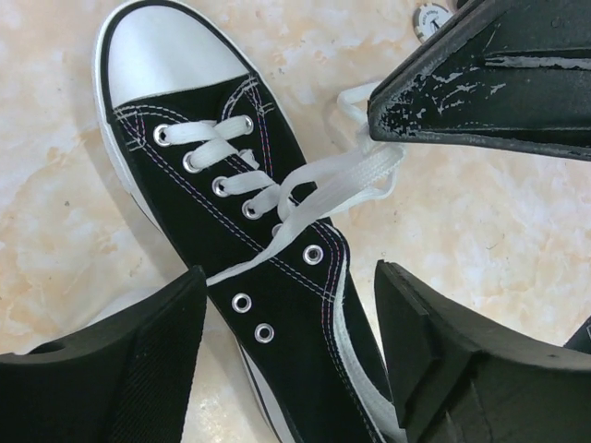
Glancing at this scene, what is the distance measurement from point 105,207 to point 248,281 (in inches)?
3.27

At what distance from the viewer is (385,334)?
0.464 ft

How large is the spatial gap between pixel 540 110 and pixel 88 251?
194 mm

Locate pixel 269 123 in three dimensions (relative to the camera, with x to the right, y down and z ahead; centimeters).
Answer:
(-1.4, -5.1, 20.5)

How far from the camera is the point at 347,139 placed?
25.6cm

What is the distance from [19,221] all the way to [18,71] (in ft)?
0.25

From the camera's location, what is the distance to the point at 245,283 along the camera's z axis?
0.18 metres

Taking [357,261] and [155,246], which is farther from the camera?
[357,261]

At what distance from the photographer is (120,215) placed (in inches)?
7.91

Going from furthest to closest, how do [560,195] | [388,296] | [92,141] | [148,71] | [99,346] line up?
[560,195], [92,141], [148,71], [388,296], [99,346]

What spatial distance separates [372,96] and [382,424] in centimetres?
13.6

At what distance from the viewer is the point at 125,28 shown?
179 mm

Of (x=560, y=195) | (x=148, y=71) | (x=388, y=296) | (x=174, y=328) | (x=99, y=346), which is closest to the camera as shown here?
(x=99, y=346)

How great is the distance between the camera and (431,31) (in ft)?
0.96

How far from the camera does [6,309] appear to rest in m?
0.18

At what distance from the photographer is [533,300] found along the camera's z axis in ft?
0.95

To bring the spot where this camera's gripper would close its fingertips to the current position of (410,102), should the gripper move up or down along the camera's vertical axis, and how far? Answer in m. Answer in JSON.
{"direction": "up", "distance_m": 0.054}

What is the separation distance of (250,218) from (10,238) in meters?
0.11

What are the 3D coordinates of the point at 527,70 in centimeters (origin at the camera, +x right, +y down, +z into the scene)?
(6.2, -4.0, 10.6)

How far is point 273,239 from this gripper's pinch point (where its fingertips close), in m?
0.04

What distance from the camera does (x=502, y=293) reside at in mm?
280

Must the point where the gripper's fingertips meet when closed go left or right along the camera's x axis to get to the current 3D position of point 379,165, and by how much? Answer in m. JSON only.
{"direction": "right", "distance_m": 0.029}

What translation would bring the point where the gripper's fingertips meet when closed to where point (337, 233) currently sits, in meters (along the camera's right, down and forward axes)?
(0.019, -0.014, 0.037)

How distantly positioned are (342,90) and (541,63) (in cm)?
16.9

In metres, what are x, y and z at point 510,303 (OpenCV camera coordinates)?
(0.152, 0.058, 0.280)

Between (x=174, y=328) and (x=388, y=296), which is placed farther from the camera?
(x=388, y=296)

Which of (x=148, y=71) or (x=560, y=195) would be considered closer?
(x=148, y=71)
